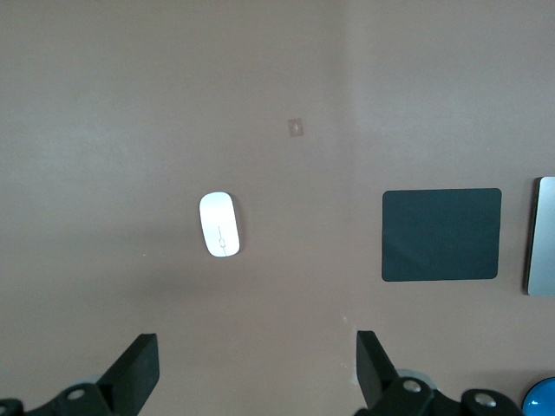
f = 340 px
Which way should the end effector shift to line up with the white mouse at [218, 221], left or right? I'd say left.
The white mouse at [218, 221]: how far in front of the fingers, along the direction the hand points? Around 41.8 centimetres forward.
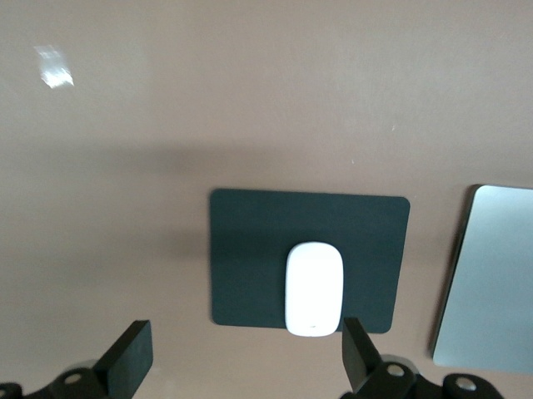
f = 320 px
Which way should the end effector shift to line up with the white mouse at [315, 273], left or right? I'd say right.
The white mouse at [315, 273]: how far in front of the fingers, along the direction the hand points? Around 17.3 centimetres forward.
